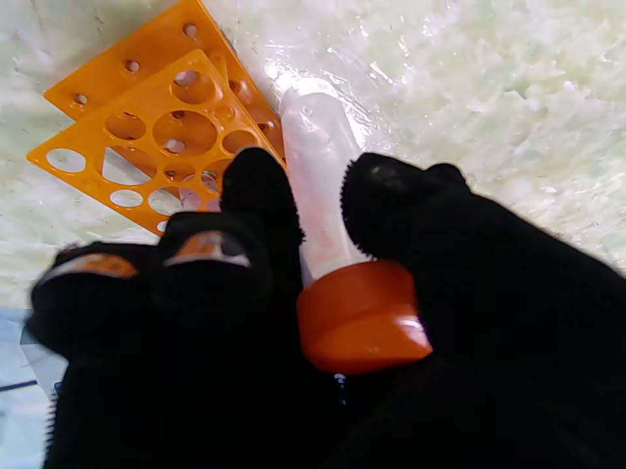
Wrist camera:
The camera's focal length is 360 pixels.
Input: Is it the point at (430, 78) or the point at (21, 288) that's closer to the camera? Reply in plain English.
Output: In this photo, of the point at (430, 78) and the point at (21, 288), the one closer to the camera is the point at (430, 78).
Input: Is it the point at (191, 184) or the point at (499, 92) that's closer to the camera? Reply in plain English.
Output: In this photo, of the point at (191, 184) and the point at (499, 92), the one closer to the camera is the point at (191, 184).
Input: Is it the point at (157, 96) or the point at (601, 178) that's closer to the camera? Reply in plain English.
Output: In this photo, of the point at (157, 96) and the point at (601, 178), the one closer to the camera is the point at (157, 96).
Input: how far is the point at (191, 184) from the point at (90, 202) in real life
Give it in inches. Reply in plain English.
Output: Going straight from the point at (90, 202) to the point at (191, 184) covers 4.6in.
Input: need distance the point at (430, 78) to the point at (21, 288)
Give it in inches. Reply in plain English.
Output: The 3D distance between the point at (430, 78) and the point at (21, 288) comes to 16.3in.
Input: Could you estimate how far the point at (90, 202) is from the camera in inches? Reply in plain English.
Output: From the viewpoint of this photo, the point at (90, 202) is 10.2in away.
